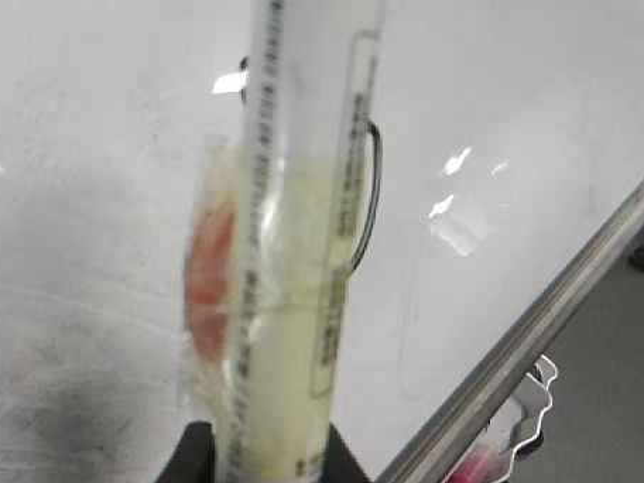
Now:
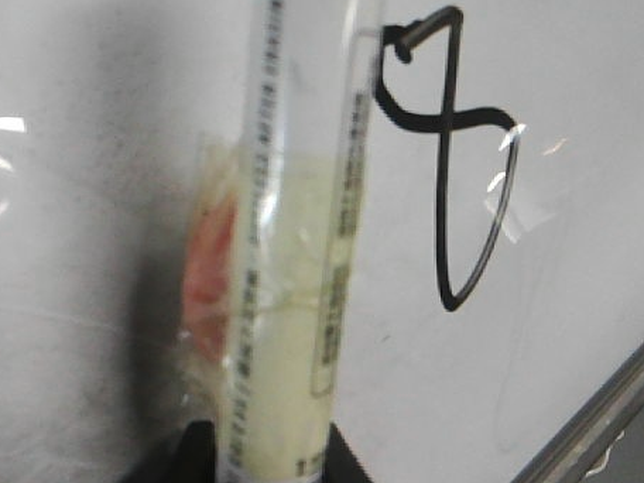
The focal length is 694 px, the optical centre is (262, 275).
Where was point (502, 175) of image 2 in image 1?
hidden
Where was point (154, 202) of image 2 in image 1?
[77, 198]
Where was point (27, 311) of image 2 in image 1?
out of view
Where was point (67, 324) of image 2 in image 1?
[18, 293]
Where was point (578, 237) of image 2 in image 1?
[448, 216]
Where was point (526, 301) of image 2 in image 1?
[409, 270]
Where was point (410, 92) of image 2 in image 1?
hidden
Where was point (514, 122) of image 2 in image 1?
hidden
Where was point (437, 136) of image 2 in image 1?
hidden
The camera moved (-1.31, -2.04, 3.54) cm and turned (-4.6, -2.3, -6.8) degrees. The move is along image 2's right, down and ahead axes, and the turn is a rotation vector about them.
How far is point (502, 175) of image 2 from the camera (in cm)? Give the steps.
In image 1: hidden, so can't triangulate
Depth: about 16.8 cm
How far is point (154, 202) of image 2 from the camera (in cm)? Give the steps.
In image 1: (77, 198)
Lens distortion: small
Without the rotation = (77, 198) rotated by (4.6, 2.3, 6.8) degrees = (118, 122)
Parallax in y = 122 - 202 = -80 px
Pixels from centre = 122 - 275 = -153 px
Depth = (focal length * move down - pixels from centre * move ahead) / parallax = (694 * (-2.04) - (-153) * 3.54) / (-80) = (-1415.76 - (-541.62)) / (-80) = -874.14 / (-80) = 10.9 cm
